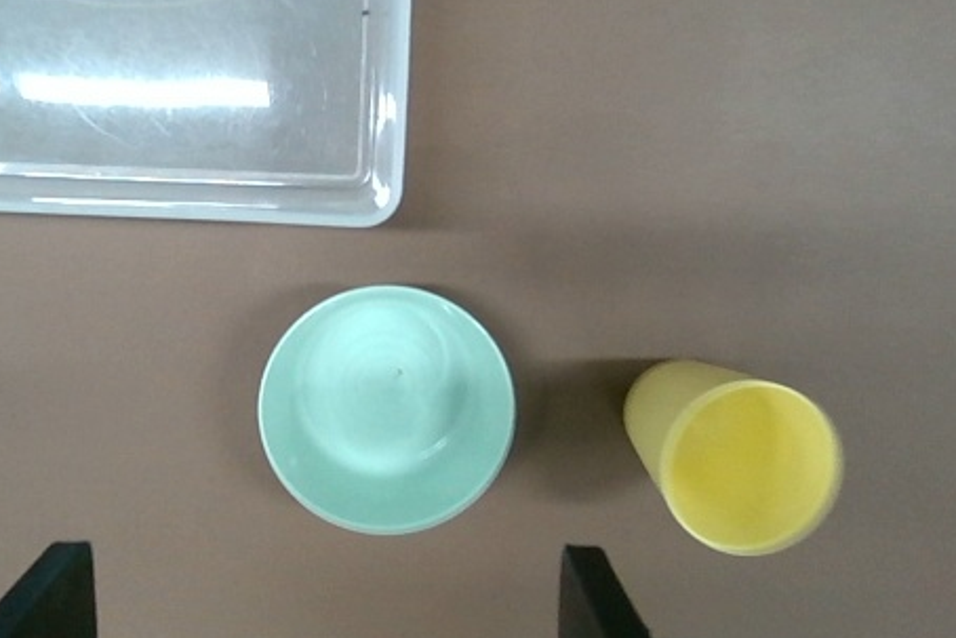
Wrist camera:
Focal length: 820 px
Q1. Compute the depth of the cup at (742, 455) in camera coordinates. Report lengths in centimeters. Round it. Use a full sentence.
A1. The scene depth at the cup at (742, 455) is 38 cm.

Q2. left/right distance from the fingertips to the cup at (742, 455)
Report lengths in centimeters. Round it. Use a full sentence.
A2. The lateral offset of the cup at (742, 455) from the gripper fingertips is 18 cm right.

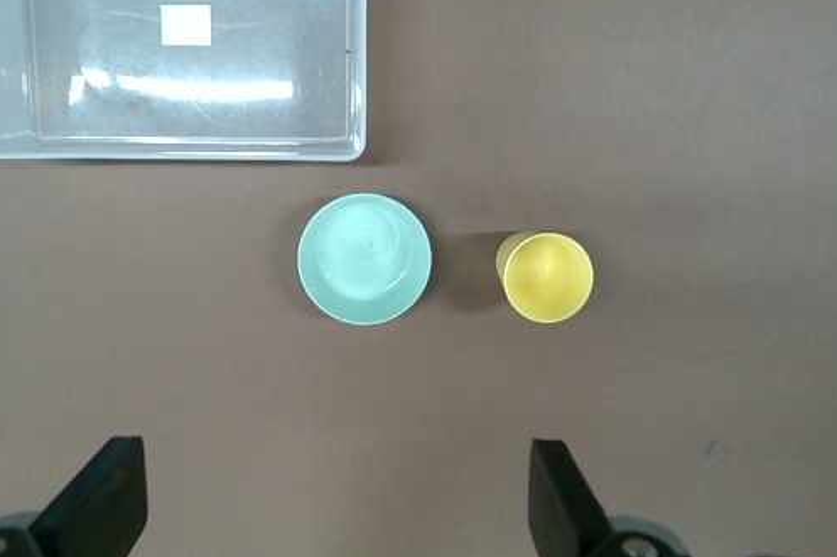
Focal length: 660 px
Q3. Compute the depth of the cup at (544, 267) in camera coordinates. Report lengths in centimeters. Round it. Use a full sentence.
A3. The scene depth at the cup at (544, 267) is 57 cm.

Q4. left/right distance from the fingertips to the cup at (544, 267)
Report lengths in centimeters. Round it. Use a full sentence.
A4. The lateral offset of the cup at (544, 267) from the gripper fingertips is 16 cm right.

